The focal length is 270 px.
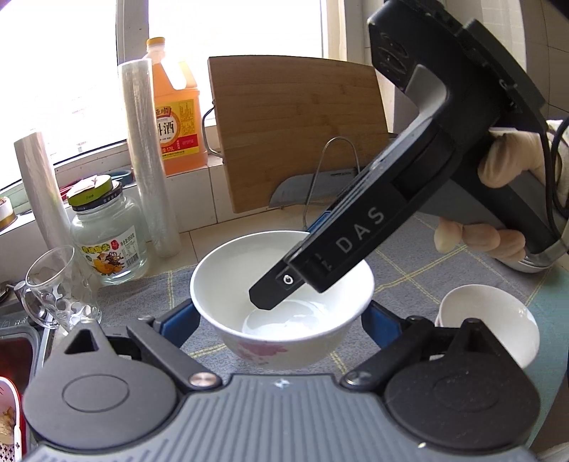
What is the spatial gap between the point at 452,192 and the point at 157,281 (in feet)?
1.148

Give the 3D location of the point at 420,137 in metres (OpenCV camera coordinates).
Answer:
(0.048, -0.034, 0.077)

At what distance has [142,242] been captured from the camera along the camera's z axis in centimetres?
35.7

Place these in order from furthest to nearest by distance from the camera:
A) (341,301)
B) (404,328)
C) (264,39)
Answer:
1. (264,39)
2. (341,301)
3. (404,328)

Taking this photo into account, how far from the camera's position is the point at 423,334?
0.261ft

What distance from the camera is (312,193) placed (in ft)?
1.441

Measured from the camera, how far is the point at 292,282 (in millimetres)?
127

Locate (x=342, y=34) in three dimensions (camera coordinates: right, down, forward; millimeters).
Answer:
(151, -503, 497)

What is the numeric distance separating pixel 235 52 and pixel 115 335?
612 mm

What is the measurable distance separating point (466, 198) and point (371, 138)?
0.439 meters

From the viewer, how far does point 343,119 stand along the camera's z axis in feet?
1.469

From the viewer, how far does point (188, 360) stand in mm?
68

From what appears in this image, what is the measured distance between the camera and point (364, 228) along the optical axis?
8.8 centimetres

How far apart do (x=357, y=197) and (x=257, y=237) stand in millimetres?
115

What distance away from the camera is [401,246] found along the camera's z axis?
39.5 centimetres

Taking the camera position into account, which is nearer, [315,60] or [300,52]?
[315,60]

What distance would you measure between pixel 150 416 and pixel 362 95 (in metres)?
0.565

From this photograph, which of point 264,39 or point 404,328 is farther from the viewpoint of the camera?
point 264,39

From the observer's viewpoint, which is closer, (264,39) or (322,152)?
(322,152)

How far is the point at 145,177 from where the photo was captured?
33.2cm

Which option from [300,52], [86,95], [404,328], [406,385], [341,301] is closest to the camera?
[406,385]

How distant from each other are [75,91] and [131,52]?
158 mm

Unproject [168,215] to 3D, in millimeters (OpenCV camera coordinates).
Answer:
(-173, -34, 380)
